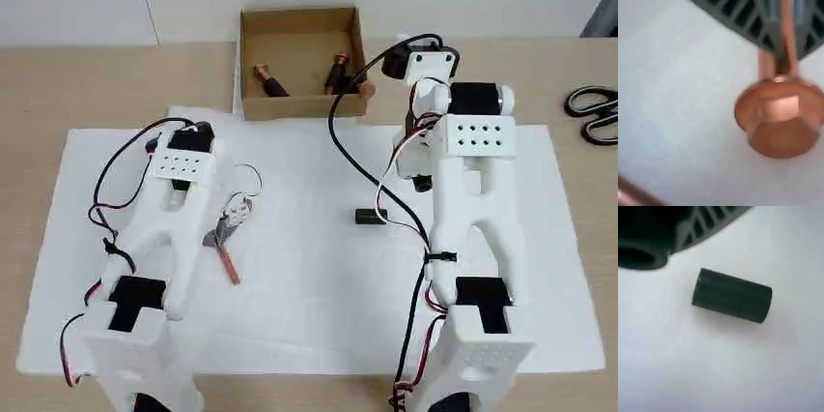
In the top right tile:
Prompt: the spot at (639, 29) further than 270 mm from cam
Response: no

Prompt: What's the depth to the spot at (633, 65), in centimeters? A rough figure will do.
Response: about 15 cm

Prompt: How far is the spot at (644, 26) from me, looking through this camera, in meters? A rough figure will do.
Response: about 0.14 m

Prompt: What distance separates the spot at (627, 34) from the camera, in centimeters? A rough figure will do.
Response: about 14 cm

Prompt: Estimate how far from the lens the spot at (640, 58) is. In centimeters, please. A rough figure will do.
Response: about 15 cm

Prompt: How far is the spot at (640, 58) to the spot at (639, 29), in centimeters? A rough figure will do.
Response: about 2 cm

